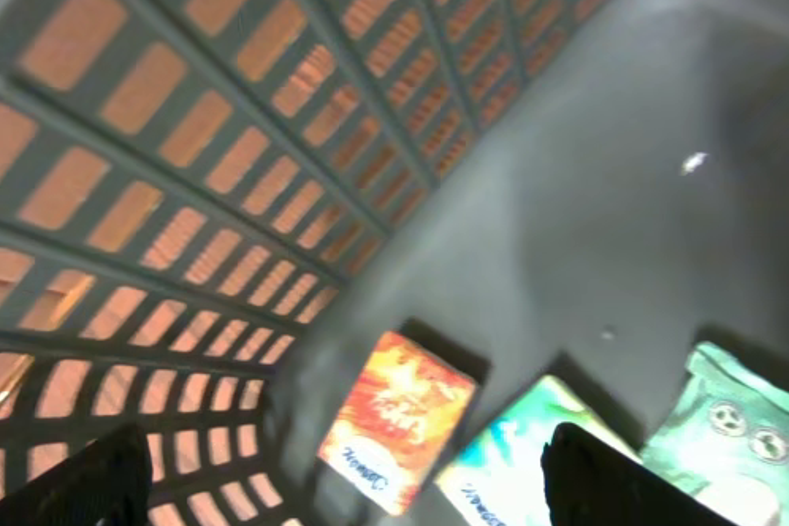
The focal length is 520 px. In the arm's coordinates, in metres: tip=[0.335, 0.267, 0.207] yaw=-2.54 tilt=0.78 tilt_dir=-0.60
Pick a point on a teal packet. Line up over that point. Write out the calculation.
Teal packet: pixel (745, 447)
Going straight down, the gripper lands at: (452, 426)
Offset right in the image: about 0.113 m
Offset up in the image: about -0.006 m
Image right, in the arm's axes = (cos(yaw), sin(yaw)) = (cos(-2.54), sin(-2.54)) = (-0.824, -0.566)
Image up, in the arm's axes = (-sin(yaw), cos(yaw)) = (0.566, -0.824)
Move = offset right * image right + offset up * image up = 0.113 * (-0.824, -0.566) + (-0.006) * (0.566, -0.824) = (-0.097, -0.059) m
Goal = tip + move = (0.335, 0.267) + (-0.097, -0.059) = (0.238, 0.208) m
Length of the move = sqrt((-0.097)^2 + (-0.059)^2) = 0.114 m
Lined up before moving (within 0.02 m)? 0.114 >= 0.02, so no
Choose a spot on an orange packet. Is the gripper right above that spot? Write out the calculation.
Orange packet: pixel (411, 395)
Going straight down, the gripper lands at: (452, 426)
Offset right in the image: about -0.018 m
Offset up in the image: about 0.014 m
Image right, in the arm's axes = (cos(yaw), sin(yaw)) = (cos(-2.54), sin(-2.54)) = (-0.824, -0.566)
Image up, in the arm's axes = (-sin(yaw), cos(yaw)) = (0.566, -0.824)
Move = offset right * image right + offset up * image up = -0.018 * (-0.824, -0.566) + 0.014 * (0.566, -0.824) = (0.023, -0.001) m
Goal = tip + move = (0.335, 0.267) + (0.023, -0.001) = (0.358, 0.266) m
Length of the move = sqrt(0.023^2 + (-0.001)^2) = 0.023 m
Lined up (within 0.02 m)? 0.023 >= 0.02, so no
